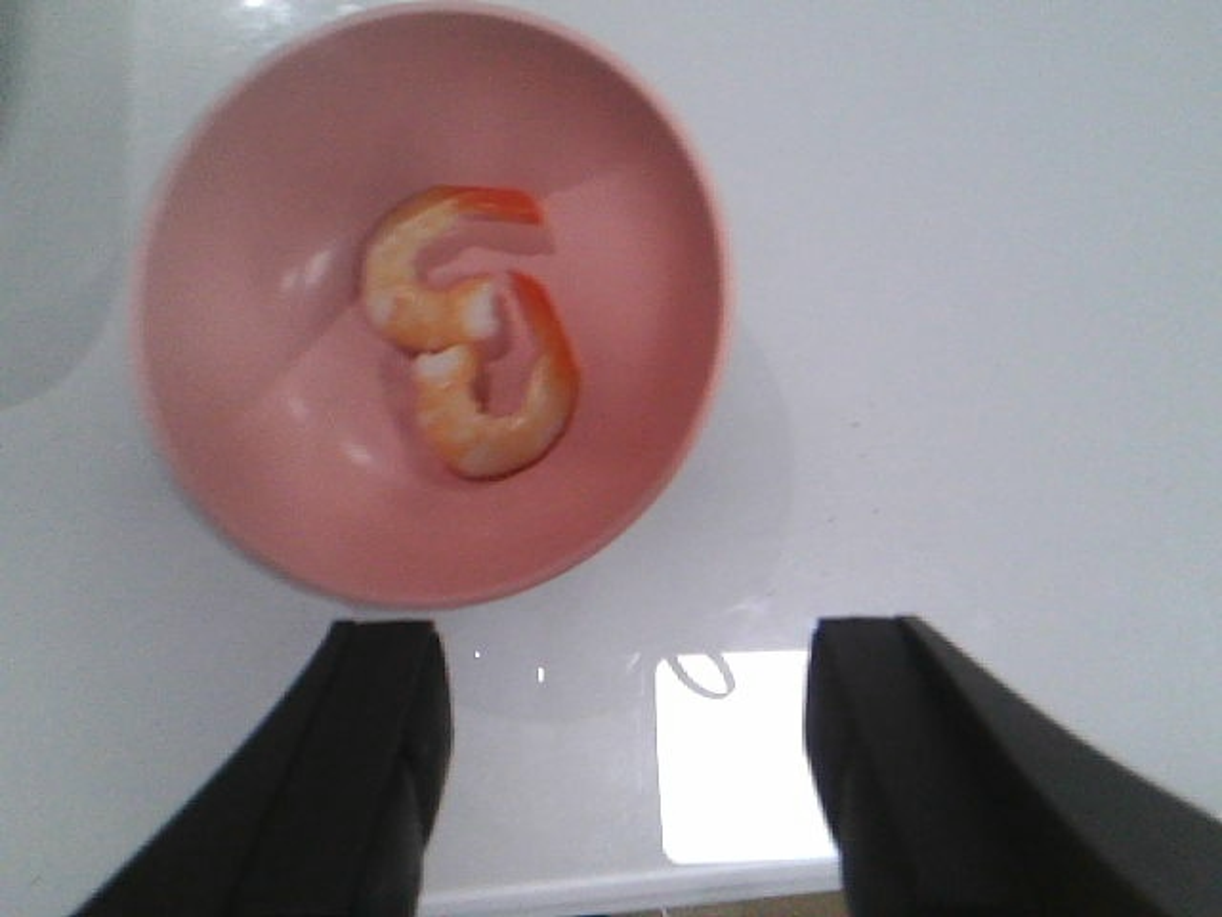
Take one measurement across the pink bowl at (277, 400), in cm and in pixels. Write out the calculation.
Actual size: about 13.4 cm
Opposite edges: (136, 304), (726, 304)
Size in pixels = 726 - 136 = 590 px
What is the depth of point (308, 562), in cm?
21.2
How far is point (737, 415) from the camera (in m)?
0.28
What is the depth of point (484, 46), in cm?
22.7
